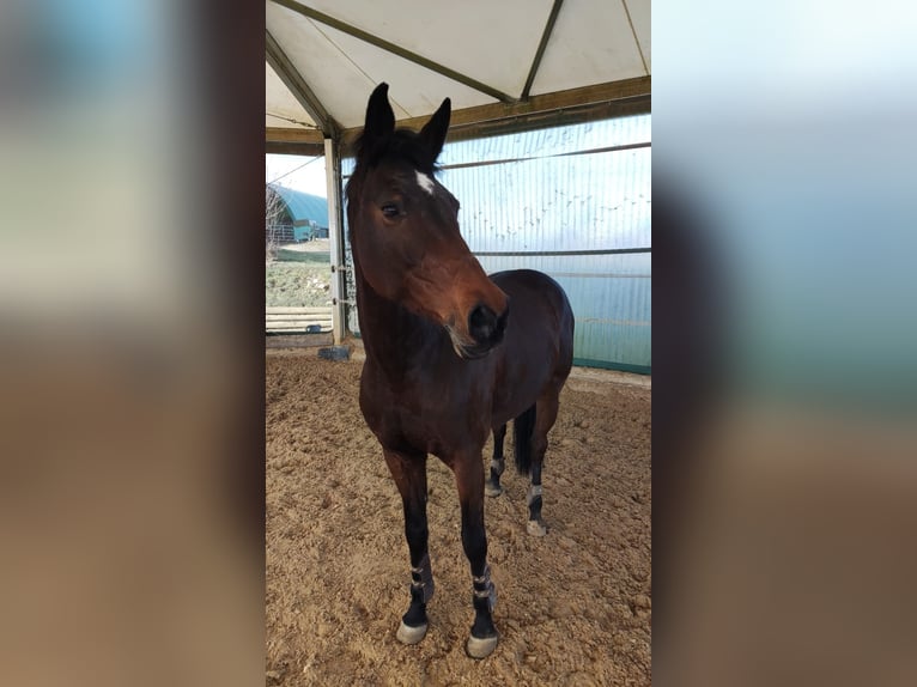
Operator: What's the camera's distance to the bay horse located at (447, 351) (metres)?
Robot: Approx. 2.001 m.
